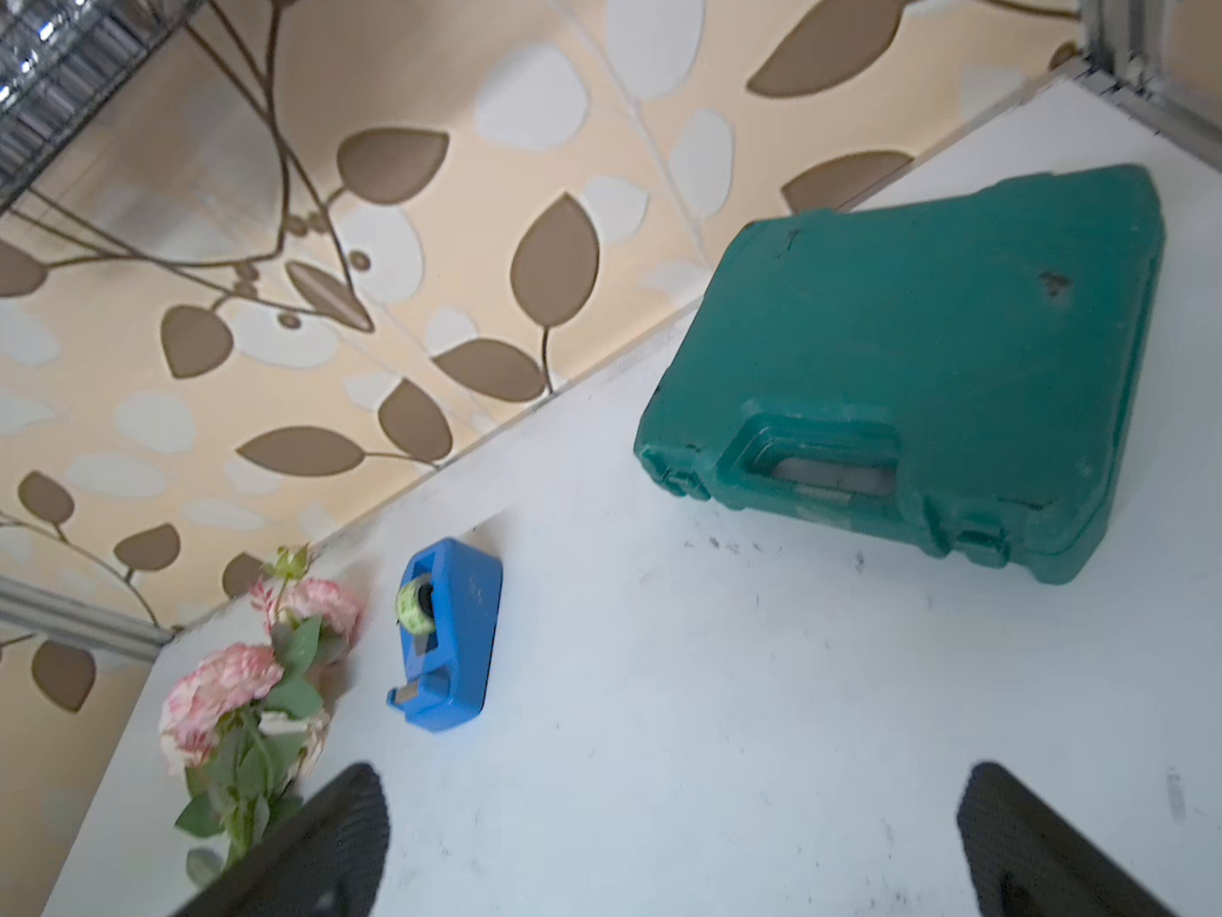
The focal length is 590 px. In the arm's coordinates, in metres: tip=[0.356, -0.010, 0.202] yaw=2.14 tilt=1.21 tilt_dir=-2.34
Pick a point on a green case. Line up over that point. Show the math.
Green case: at (902, 375)
Spot straight below the gripper: (945, 904)
Gap right in the image ~ 0.047 m, after correcting for the viewing angle (in raw pixels, the point is left of the landing spot)
Gap up in the image ~ 0.188 m
Image right, in the arm's axes = (cos(yaw), sin(yaw)) = (cos(2.14), sin(2.14)) = (-0.539, 0.842)
Image up, in the arm's axes = (-sin(yaw), cos(yaw)) = (-0.842, -0.539)
Move = gap right * image right + gap up * image up = 0.047 * (-0.539, 0.842) + 0.188 * (-0.842, -0.539) = (-0.184, -0.062) m
New position = tip + move = (0.356, -0.010) + (-0.184, -0.062) = (0.172, -0.072) m
Length of the move = sqrt((-0.184)**2 + (-0.062)**2) = 0.194 m
Lined up before moving (within 0.02 m)? 0.194 >= 0.02, so no
